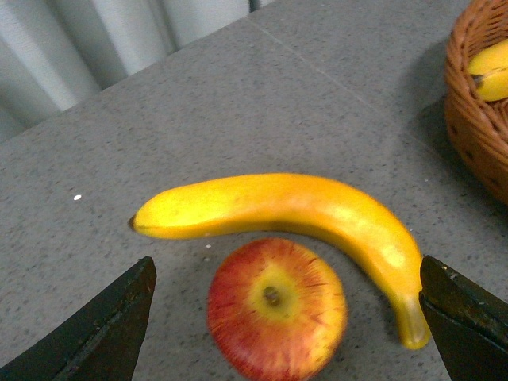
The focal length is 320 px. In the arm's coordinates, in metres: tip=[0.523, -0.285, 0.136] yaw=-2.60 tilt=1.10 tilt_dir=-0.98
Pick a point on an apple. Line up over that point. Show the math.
Apple: at (275, 309)
Going straight down, the gripper lands at: (281, 298)
Error right in the image ≈ -0.003 m
Error up in the image ≈ -0.004 m
Image right, in the arm's axes = (cos(yaw), sin(yaw)) = (cos(-2.60), sin(-2.60)) = (-0.857, -0.516)
Image up, in the arm's axes = (-sin(yaw), cos(yaw)) = (0.516, -0.857)
Move = error right × image right + error up × image up = -0.003 × (-0.857, -0.516) + (-0.004) × (0.516, -0.857) = (0.001, 0.005) m
Target = tip + move = (0.523, -0.285) + (0.001, 0.005) = (0.524, -0.280) m
Distance to move = √(0.001² + 0.005²) = 0.005 m
Lined up before the move (within 0.02 m)? 0.005 < 0.02, so yes
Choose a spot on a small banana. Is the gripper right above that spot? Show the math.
Small banana: at (294, 209)
Going straight down, the gripper lands at: (281, 298)
Error right in the image ≈ 0.010 m
Error up in the image ≈ 0.059 m
Image right, in the arm's axes = (cos(yaw), sin(yaw)) = (cos(-2.60), sin(-2.60)) = (-0.857, -0.516)
Image up, in the arm's axes = (-sin(yaw), cos(yaw)) = (0.516, -0.857)
Move = error right × image right + error up × image up = 0.010 × (-0.857, -0.516) + 0.059 × (0.516, -0.857) = (0.022, -0.056) m
Target = tip + move = (0.523, -0.285) + (0.022, -0.056) = (0.545, -0.341) m
Distance to move = √(0.022² + (-0.056)²) = 0.060 m
Lined up (within 0.02 m)? 0.060 ≥ 0.02, so no
